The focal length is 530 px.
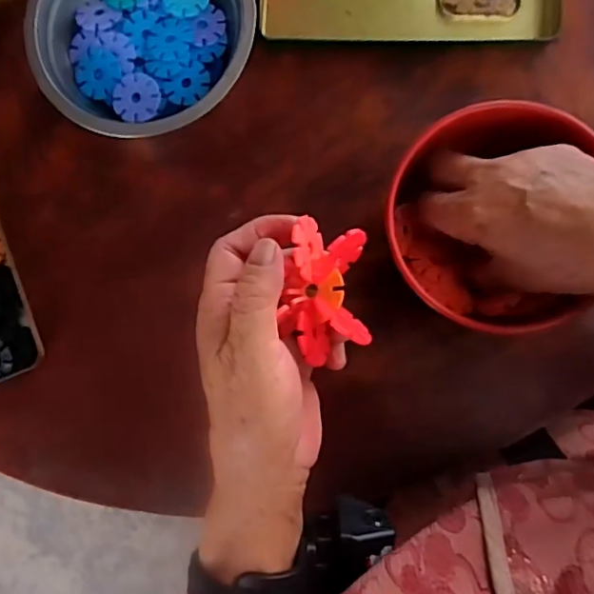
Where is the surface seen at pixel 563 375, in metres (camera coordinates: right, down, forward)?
(0.167, 0.051, 0.360)

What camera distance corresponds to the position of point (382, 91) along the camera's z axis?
375mm

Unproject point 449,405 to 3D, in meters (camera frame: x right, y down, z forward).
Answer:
(0.097, 0.072, 0.360)

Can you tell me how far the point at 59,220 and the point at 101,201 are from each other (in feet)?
0.108

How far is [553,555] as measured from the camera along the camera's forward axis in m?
0.254

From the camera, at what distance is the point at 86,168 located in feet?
1.199

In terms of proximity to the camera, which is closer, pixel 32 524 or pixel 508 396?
pixel 508 396

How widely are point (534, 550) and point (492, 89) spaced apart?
0.283 metres

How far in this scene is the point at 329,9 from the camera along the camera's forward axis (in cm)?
38.1

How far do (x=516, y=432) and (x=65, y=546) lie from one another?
78.5 cm

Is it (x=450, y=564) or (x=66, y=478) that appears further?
(x=66, y=478)

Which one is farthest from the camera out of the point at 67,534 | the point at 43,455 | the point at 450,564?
the point at 67,534

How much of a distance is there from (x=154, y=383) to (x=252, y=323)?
146 mm

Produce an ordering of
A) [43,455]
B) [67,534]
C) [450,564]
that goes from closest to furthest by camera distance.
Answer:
[450,564] < [43,455] < [67,534]

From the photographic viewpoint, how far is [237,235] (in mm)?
269

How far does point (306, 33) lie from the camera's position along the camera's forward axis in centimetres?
37.9

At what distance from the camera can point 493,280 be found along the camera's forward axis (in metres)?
0.312

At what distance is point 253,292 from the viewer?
9.29 inches

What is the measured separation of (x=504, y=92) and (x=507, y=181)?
125 millimetres

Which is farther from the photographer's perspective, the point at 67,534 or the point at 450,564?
the point at 67,534

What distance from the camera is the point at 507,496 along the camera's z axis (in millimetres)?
278

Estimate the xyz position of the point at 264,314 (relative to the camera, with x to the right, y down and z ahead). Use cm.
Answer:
(-1.6, 0.8, 23.7)

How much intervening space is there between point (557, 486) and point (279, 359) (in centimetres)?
16.7
